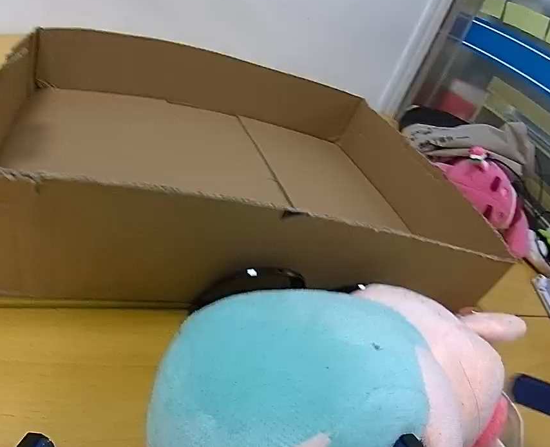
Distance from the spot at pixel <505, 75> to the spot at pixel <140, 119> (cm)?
100.5 cm.
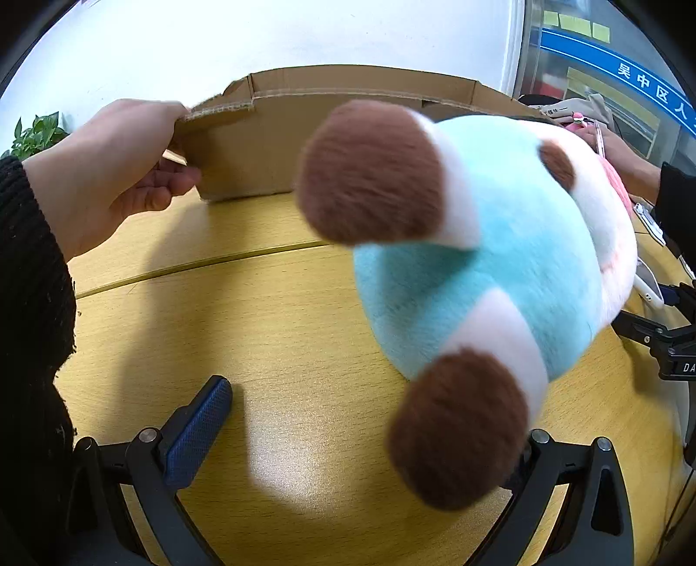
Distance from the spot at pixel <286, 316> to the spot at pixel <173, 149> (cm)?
14.0 cm.
